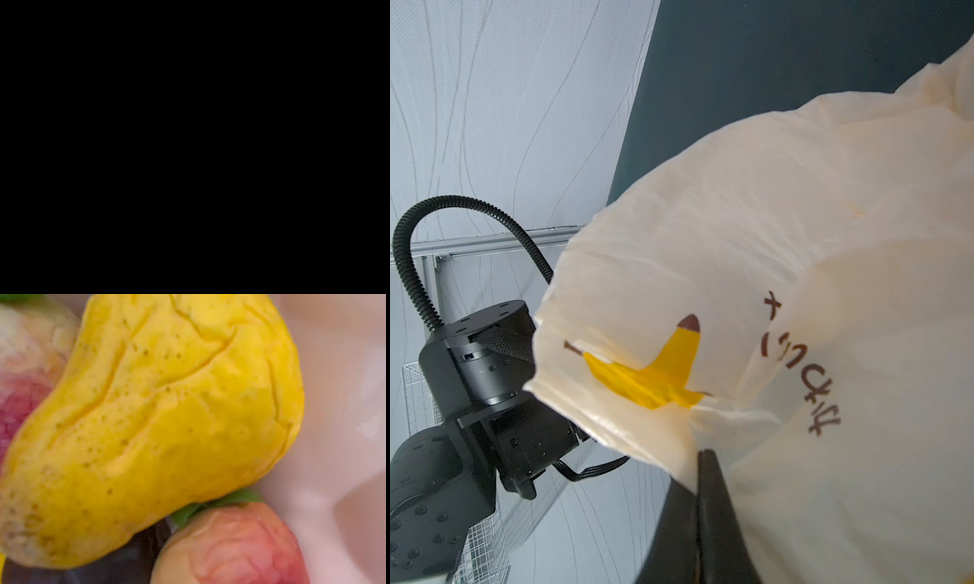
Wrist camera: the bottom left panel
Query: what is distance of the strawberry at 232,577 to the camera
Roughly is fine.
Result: Approx. 8 cm
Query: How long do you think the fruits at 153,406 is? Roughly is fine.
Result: Approx. 7 cm
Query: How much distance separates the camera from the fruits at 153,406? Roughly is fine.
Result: Approx. 7 cm
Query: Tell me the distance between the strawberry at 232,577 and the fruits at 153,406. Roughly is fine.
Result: Approx. 4 cm
